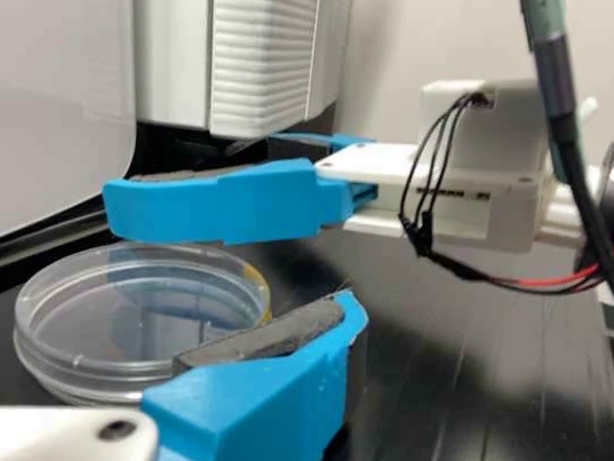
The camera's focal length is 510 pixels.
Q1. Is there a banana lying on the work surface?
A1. No, there is no banana on the work surface.

Q2. Please tell me whether the tabletop near [485, 373] or point [74, 120] is farther from the camera.
A2. point [74, 120]

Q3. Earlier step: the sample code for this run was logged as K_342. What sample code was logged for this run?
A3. The sample code logged for this run was K_342.

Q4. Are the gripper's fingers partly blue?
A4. Yes

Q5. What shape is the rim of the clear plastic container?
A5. Round, like a circle

